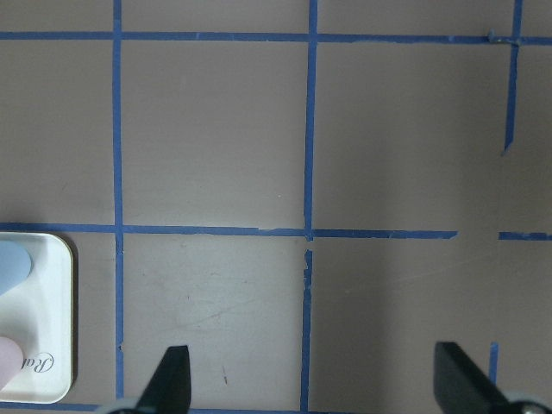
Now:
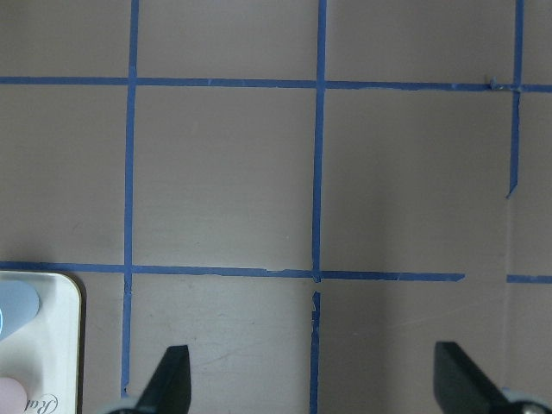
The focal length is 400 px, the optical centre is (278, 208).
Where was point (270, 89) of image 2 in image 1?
[260, 42]
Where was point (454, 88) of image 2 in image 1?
[451, 41]
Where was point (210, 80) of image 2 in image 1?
[198, 33]
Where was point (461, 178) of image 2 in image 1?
[455, 134]
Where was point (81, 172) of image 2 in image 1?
[68, 130]
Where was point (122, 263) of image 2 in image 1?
[112, 223]
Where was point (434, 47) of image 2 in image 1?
out of view
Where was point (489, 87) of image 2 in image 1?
[487, 40]
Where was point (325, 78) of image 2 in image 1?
[317, 31]
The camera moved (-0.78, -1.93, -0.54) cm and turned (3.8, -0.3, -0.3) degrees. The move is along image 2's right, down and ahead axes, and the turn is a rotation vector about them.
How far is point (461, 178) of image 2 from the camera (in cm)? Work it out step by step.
In image 1: (455, 134)
Lens distortion: small
Without the rotation = (455, 134) rotated by (-3.8, 0.3, 0.3) degrees = (456, 162)
Shift in y = 162 − 178 = -16 px
Pixels from centre = 162 − 208 = -46 px
Depth = (focal length × move down − pixels from centre × move ahead) / shift = (400 × (-1.93) − (-46) × (-0.54)) / (-16) = (-772 − 24.84) / (-16) = -796.84 / (-16) = 49.8 cm
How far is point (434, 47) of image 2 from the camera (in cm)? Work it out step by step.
In image 1: out of view, so can't triangulate
Estimated depth ≈ 50.6 cm
